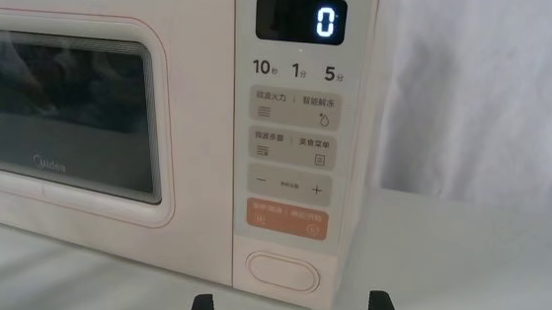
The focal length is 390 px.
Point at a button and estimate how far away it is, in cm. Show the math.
Location: (272, 269)
Edges: (245, 262), (319, 281)
Apparent size = sqrt((319 - 245)^2 + (281 - 262)^2) = 76 px
Physical size: about 5.7 cm
Depth = focal length * physical size / apparent size = 390 * 5.7 / 76 = 29.2 cm
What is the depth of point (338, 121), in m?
0.235
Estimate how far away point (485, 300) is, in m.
0.337
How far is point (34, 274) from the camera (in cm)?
33.3
